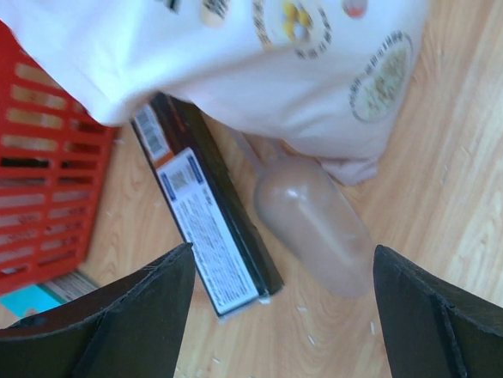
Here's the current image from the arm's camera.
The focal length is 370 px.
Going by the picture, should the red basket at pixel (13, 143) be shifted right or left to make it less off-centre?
Right
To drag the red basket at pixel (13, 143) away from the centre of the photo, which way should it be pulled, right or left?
Left
